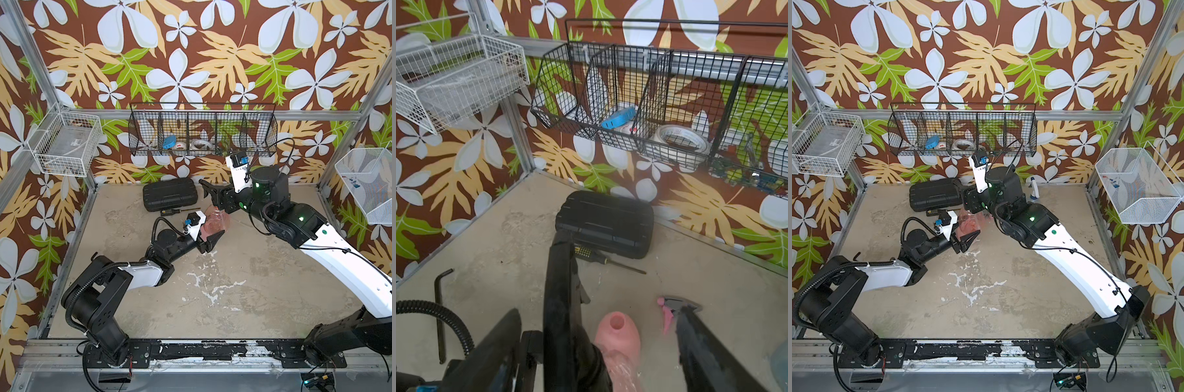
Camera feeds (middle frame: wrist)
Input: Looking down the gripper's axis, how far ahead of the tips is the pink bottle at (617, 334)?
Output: About 0.143 meters
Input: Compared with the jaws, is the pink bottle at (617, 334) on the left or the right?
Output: Right
